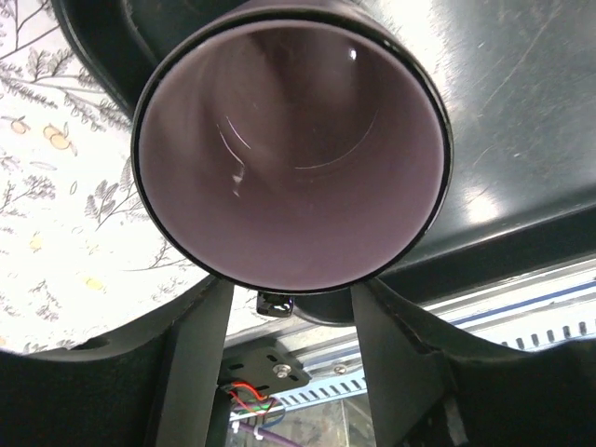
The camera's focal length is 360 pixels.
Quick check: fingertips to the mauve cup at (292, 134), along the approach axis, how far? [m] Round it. 0.06 metres from the fingertips.
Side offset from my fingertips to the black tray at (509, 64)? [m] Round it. I'd say 0.10 metres to the right.
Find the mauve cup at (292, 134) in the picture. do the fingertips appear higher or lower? The fingertips are lower in the picture.
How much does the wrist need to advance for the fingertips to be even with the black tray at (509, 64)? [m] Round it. Still 0.08 metres.
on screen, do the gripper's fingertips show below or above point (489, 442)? The gripper's fingertips appear above point (489, 442) in the camera image.
